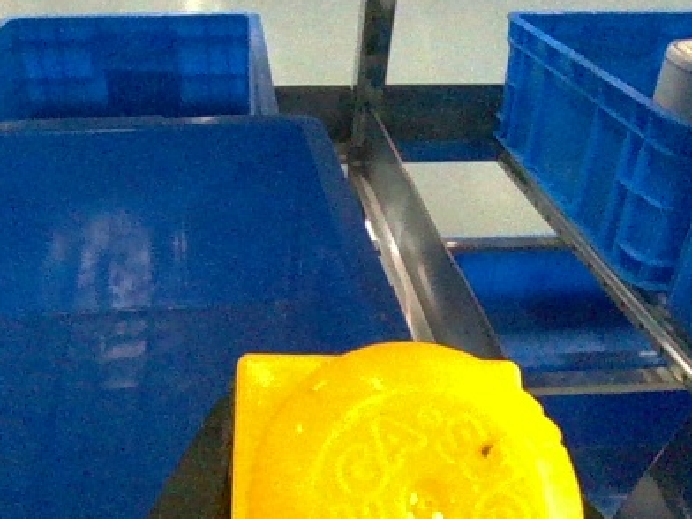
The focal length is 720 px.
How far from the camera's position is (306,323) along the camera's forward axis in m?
0.525

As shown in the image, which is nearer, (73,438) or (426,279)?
(73,438)

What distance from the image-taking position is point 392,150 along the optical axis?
859 millimetres

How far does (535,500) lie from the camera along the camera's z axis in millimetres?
65

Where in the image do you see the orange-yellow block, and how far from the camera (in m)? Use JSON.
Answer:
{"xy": [408, 507], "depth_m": 0.063}

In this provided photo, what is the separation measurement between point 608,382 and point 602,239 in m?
0.159

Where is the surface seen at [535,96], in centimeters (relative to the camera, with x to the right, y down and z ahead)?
(23.4, -20.4, 91.1)

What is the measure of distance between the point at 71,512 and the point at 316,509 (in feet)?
1.397

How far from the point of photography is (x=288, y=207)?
57.1 cm

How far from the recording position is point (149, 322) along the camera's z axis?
584mm

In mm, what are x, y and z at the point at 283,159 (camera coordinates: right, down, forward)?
(-49, -77, 547)

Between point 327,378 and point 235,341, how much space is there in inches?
20.07

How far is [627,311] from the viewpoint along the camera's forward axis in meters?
0.732

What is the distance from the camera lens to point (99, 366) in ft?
1.768

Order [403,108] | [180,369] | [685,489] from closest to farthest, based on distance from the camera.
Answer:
[685,489] < [180,369] < [403,108]

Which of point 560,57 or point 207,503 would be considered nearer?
point 207,503

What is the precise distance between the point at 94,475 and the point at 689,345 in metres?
0.505

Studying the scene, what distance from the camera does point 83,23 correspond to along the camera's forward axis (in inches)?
35.11
